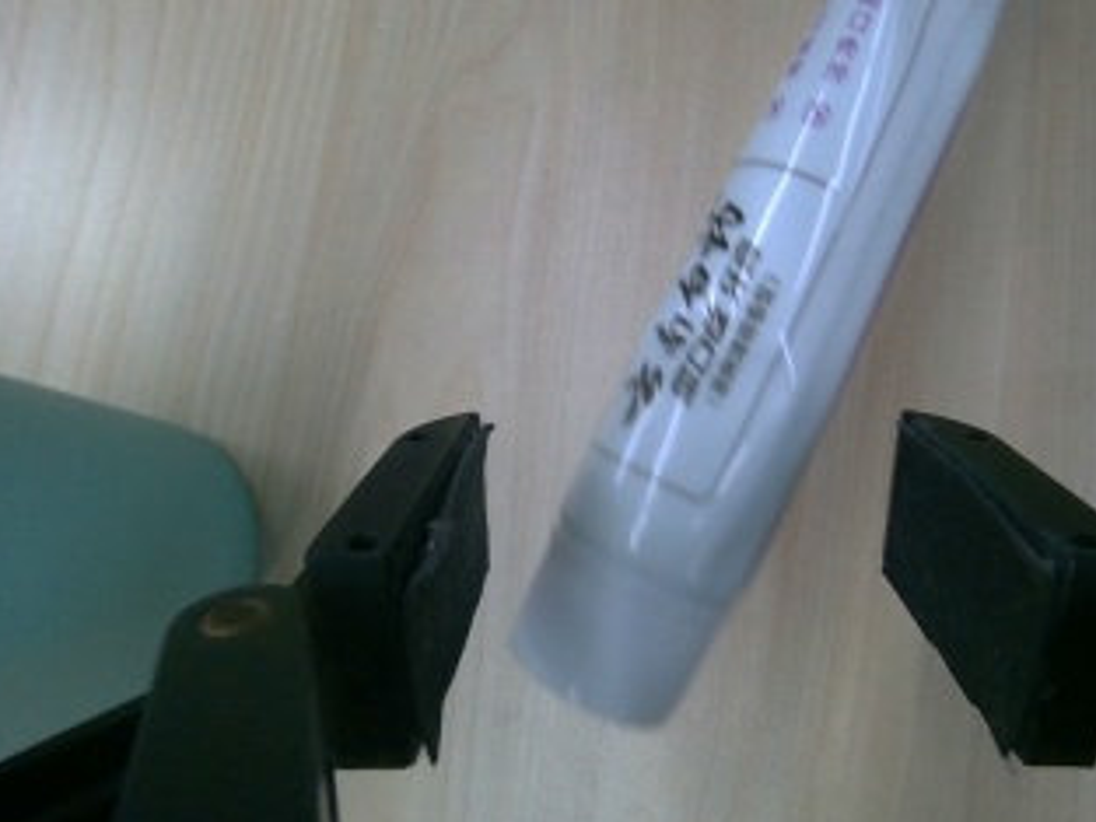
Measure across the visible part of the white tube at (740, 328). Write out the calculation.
Real span ≈ 2.8 cm
Opposite edges: (669, 294), (842, 378)
Span in pixels = sqrt((842 - 669)^2 + (378 - 294)^2) = 192 px
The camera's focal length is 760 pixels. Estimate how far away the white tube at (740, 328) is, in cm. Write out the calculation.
Distance = focal length * real span / span in pixels = 760 * 2.8 / 192 = 11.1 cm
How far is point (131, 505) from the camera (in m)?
0.157
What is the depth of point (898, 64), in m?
0.107
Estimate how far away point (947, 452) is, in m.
0.089
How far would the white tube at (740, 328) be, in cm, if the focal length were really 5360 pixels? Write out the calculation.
Distance = focal length * real span / span in pixels = 5360 * 2.8 / 192 = 78.2 cm
